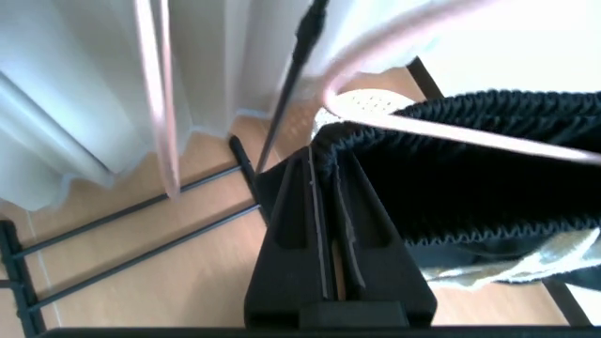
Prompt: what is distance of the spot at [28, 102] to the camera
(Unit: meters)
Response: 0.654

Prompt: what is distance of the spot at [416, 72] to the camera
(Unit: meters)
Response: 1.589

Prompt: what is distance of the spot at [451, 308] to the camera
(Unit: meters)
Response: 1.222

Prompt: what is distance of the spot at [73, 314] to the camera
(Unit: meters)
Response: 0.951

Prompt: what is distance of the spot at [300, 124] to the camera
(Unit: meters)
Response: 1.381

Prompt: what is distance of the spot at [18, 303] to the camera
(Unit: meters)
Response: 0.919

